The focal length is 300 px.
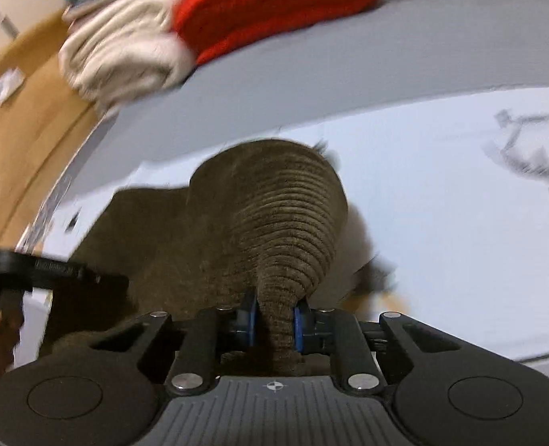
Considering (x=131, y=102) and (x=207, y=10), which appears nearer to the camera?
(x=207, y=10)

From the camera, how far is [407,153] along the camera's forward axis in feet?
1.177

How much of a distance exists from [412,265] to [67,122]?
1.374m

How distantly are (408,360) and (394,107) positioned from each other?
44.4 cm

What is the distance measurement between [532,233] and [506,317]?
3.73 inches

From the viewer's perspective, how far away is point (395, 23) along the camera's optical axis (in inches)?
23.34

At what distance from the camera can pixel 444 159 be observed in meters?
0.325

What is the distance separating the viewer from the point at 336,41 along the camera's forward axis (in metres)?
0.649

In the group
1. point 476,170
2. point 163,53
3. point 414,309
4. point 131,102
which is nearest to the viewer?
point 414,309

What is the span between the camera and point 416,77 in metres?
0.439

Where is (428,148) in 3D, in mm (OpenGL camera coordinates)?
(201, 97, -346)

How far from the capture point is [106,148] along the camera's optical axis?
983 mm

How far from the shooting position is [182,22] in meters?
0.745

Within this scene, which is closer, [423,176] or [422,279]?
[422,279]

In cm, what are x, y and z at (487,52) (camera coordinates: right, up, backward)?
(40.4, 32.7, -39.2)

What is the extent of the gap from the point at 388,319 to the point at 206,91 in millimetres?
879

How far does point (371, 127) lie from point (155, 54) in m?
0.790

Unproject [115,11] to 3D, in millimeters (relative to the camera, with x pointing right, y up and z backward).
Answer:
(-579, 777, -775)

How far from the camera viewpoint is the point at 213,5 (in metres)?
0.669

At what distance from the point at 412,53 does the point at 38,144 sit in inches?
53.15

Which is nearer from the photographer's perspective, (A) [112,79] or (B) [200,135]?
(B) [200,135]

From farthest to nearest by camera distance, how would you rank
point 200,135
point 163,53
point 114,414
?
1. point 163,53
2. point 200,135
3. point 114,414

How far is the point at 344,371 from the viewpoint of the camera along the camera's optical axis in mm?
61
